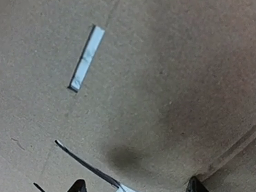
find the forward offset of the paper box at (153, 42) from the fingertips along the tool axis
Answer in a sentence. Depth-wise, along the approach, the paper box at (153, 42) lies in front of the fingers by 0.8 centimetres.
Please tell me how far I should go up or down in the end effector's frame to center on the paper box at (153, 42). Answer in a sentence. The gripper's vertical error to the paper box at (153, 42), expressed in its own frame, is 6.3 centimetres up.
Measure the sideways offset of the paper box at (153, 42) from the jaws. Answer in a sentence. With respect to the gripper tips, the lateral displacement of the paper box at (153, 42) is 0.5 centimetres to the right.
